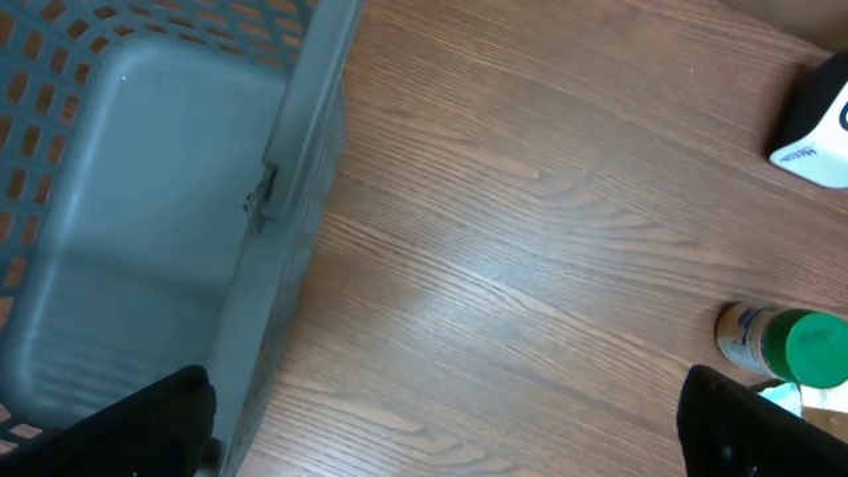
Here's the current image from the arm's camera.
Query: Should a person facing the camera turn right to look at the basket at [172, 105]?
Result: yes
Query: Should a centred tool travel towards or away from the right side of the frame to grab the basket at [172, 105]?
Result: away from
